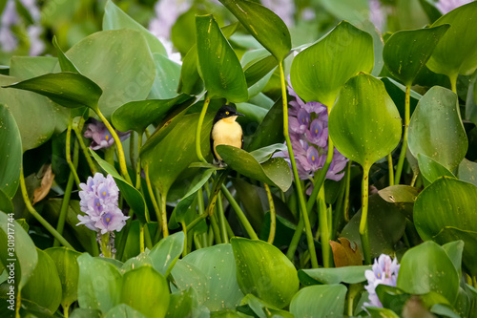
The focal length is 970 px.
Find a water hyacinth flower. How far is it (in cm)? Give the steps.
Position in the image: (311, 139)
Endpoints: (289, 86), (326, 178)
Span in the image = sqrt((326 - 289)**2 + (178 - 86)**2) = 99 px
Actual span ~ 15.7 cm
Depth = focal length * actual span / span in the image = 970 * 15.7 / 99 = 153.8 cm
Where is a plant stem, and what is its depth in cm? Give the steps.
Position in the image: (296, 174)
Endpoints: (280, 61), (315, 267)
Span in the image = sqrt((315 - 280)**2 + (267 - 61)**2) = 209 px
Actual span ~ 31.8 cm
Depth = focal length * actual span / span in the image = 970 * 31.8 / 209 = 147.6 cm
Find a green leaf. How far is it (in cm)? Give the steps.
Position in the image: (64, 89)
Endpoints: (6, 86), (100, 95)
Span in the image = sqrt((100 - 6)**2 + (95 - 86)**2) = 94 px
Actual span ~ 14.0 cm
Depth = focal length * actual span / span in the image = 970 * 14.0 / 94 = 144.5 cm
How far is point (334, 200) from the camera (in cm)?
159.7
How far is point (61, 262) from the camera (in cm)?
138.6
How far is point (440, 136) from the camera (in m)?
1.46
